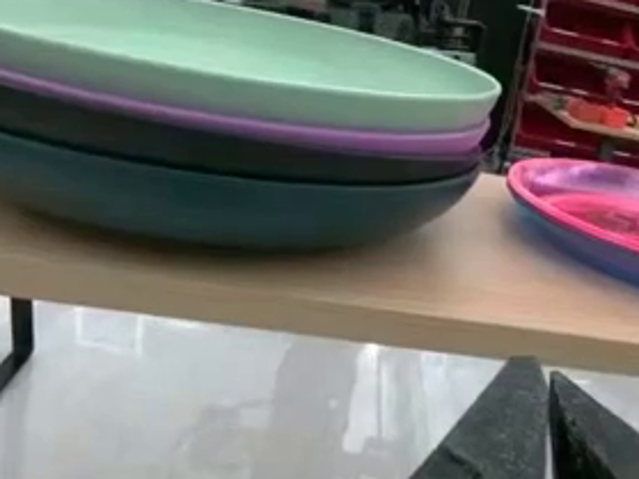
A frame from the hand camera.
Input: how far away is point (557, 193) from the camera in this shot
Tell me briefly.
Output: Measured from the camera, point (557, 193) is 32.1 cm away.
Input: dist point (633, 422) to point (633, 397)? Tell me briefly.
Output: In the real scene, point (633, 422) and point (633, 397) are separated by 3.4 cm, point to point.
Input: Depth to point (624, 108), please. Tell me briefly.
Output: In this image, the depth of point (624, 108) is roughly 331.0 cm.
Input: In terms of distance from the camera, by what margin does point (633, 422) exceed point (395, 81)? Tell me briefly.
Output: Relative to point (395, 81), point (633, 422) is further back by 10.2 cm.
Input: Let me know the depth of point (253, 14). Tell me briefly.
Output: From the viewpoint of this photo, point (253, 14) is 35.0 cm away.
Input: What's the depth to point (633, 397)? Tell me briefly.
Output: The distance between the lens and point (633, 397) is 45.5 cm.
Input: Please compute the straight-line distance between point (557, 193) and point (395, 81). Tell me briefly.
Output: Between point (557, 193) and point (395, 81), the distance is 8.7 cm.
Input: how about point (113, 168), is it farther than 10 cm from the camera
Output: Yes
